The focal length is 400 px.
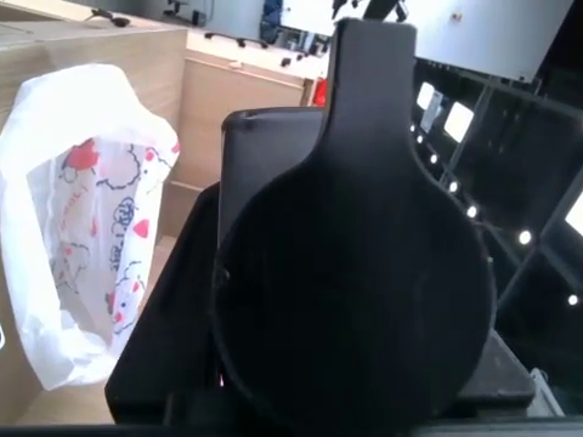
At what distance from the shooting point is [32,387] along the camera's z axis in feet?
1.721

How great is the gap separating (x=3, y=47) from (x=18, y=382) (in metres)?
0.417

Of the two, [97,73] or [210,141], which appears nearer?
[97,73]

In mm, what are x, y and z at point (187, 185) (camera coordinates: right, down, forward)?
(-244, -78, 913)

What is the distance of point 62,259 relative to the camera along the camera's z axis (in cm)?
50.0

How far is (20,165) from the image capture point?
0.303m

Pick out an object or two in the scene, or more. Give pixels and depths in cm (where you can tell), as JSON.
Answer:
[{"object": "black package", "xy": [262, 155]}, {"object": "bag", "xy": [91, 243], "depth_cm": 49.4}]

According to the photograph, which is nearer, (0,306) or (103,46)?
(0,306)

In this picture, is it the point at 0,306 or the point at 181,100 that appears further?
the point at 181,100

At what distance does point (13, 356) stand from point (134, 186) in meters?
0.260

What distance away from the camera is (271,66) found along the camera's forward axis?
84.9 cm

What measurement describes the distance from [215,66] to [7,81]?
0.527 metres

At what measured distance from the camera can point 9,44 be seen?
330 millimetres

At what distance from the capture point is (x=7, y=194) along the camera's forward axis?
0.989 ft

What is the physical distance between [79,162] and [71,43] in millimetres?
139

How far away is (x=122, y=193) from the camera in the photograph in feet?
1.584

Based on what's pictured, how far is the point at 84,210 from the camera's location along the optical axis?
491 millimetres

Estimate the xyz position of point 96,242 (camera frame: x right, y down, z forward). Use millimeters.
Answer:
(-253, 31, 493)
